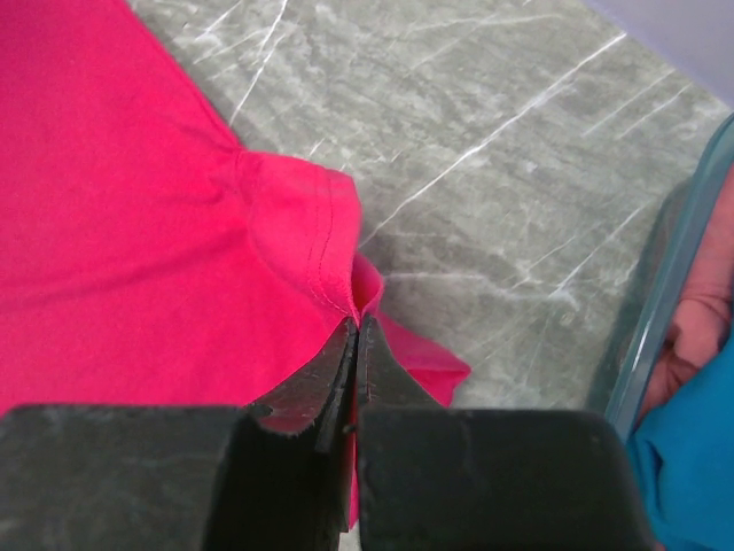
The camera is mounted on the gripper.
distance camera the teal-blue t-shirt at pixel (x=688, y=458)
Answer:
about 9.0 inches
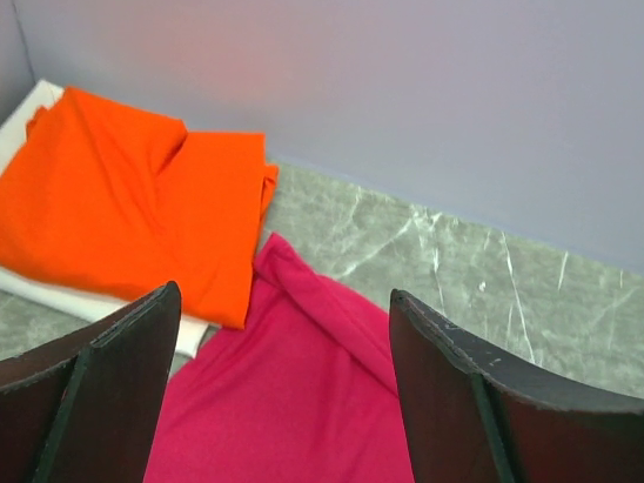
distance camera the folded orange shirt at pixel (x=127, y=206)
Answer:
about 15.9 inches
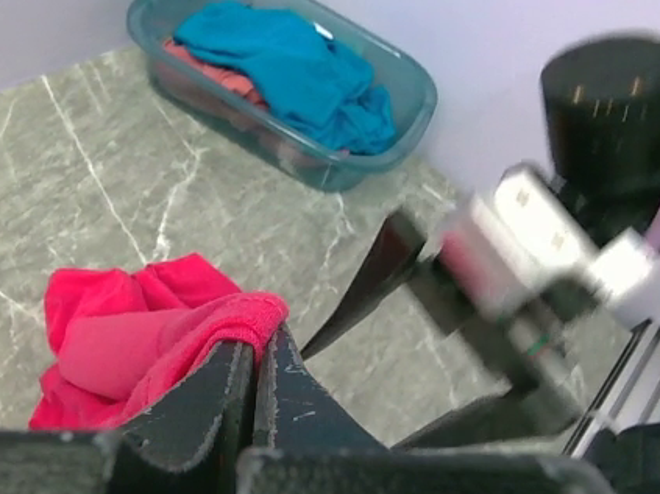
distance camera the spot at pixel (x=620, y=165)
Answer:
about 10.7 inches
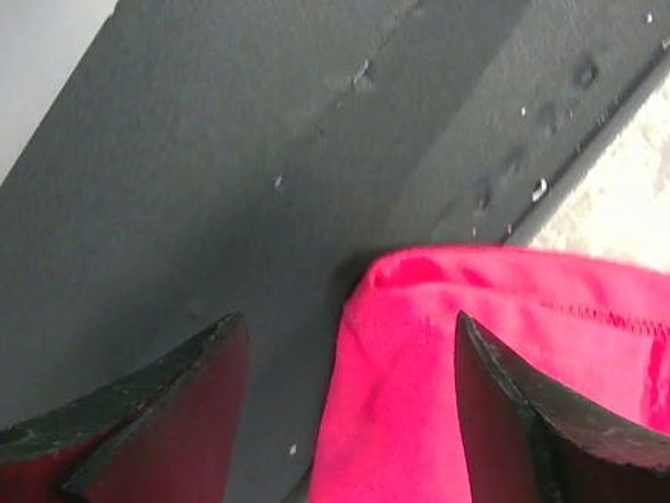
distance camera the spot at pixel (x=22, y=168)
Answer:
about 6.0 inches
